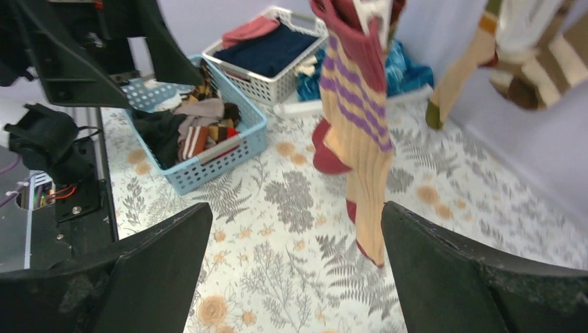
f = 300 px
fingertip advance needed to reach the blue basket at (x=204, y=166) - 26.3 centimetres
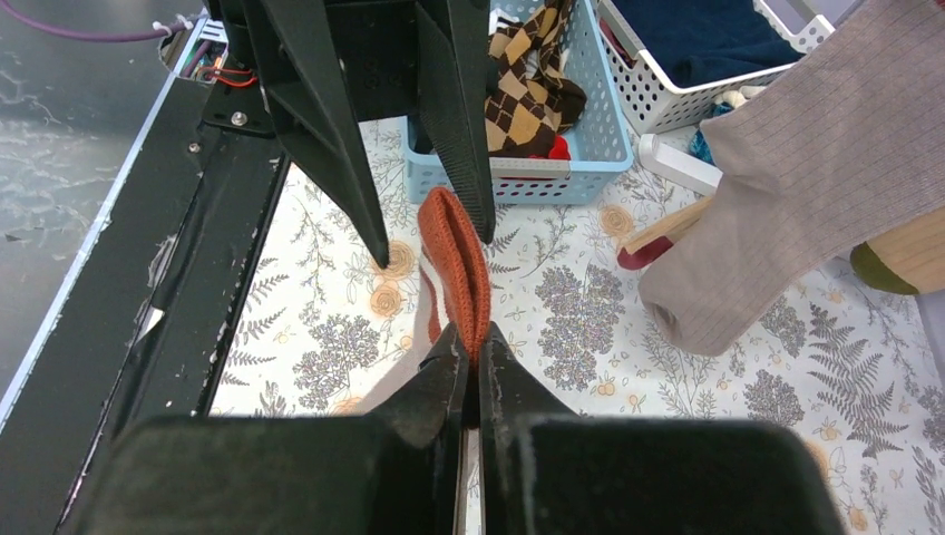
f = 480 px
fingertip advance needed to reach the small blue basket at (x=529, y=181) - 27.3 centimetres
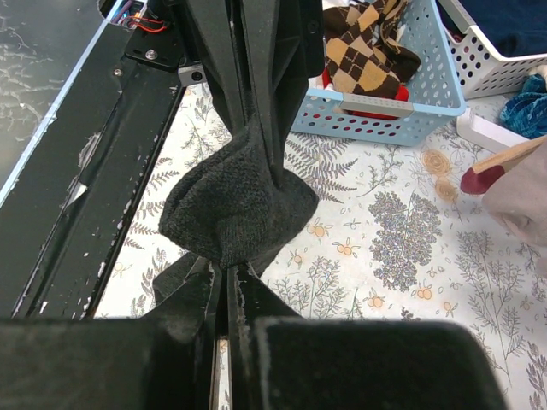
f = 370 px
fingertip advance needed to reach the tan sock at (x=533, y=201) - 11.2 centimetres
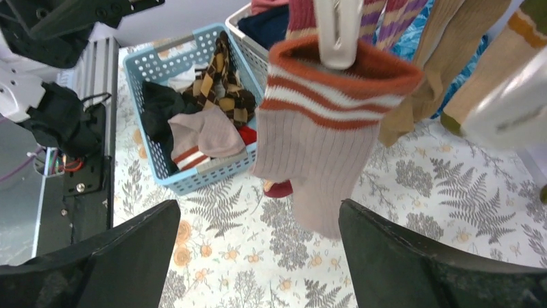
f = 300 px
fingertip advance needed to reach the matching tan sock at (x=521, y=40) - 23.9 centimetres
